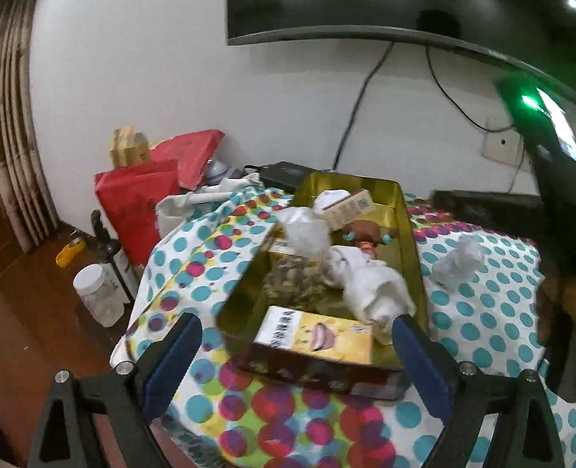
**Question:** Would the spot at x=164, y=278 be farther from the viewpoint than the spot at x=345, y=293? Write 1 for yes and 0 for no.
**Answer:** 1

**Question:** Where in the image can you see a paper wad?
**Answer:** x=459, y=259

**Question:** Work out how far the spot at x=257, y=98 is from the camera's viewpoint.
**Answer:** 50.9 centimetres

